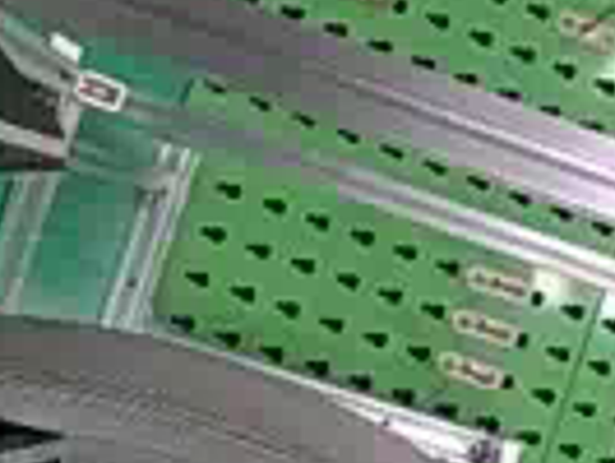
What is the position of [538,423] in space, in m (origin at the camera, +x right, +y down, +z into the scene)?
(0.260, 0.215, 1.084)

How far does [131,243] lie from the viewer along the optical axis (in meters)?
1.024

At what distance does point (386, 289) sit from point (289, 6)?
323mm

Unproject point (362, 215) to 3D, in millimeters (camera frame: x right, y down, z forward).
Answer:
(65, -17, 1095)

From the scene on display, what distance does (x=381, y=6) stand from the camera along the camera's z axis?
3.639 feet

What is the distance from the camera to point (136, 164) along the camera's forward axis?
0.990 m

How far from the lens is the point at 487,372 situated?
1.086 meters

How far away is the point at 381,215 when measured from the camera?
109.5cm

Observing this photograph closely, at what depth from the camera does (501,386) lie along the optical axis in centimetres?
108.6

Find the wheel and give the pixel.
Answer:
(159,395)

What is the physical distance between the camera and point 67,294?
3.183ft

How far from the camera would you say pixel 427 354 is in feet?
3.570
